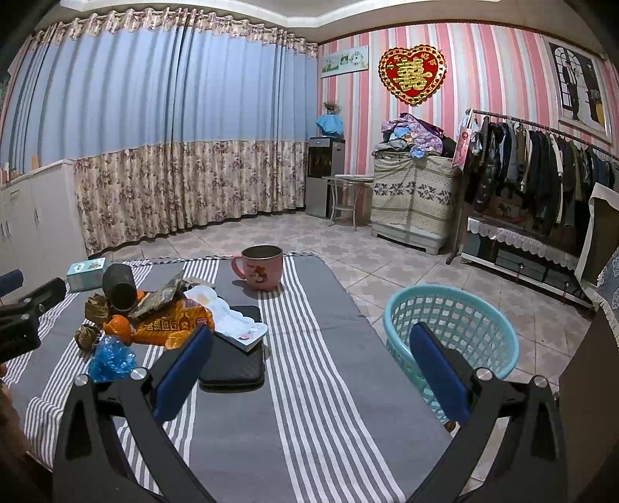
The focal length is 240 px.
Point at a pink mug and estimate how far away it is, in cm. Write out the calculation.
Pixel: (260, 269)
Endpoints: (243, 268), (282, 268)
Apparent size = 282 - 243 = 39 px
True size ~ 7.2 cm
Distance from the camera = focal length * true size / apparent size = 240 * 7.2 / 39 = 44.3 cm
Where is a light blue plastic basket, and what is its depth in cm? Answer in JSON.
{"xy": [450, 322], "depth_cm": 42.0}
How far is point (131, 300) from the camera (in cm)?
32.0
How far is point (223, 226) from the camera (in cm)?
251.0
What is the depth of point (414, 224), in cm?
197.9
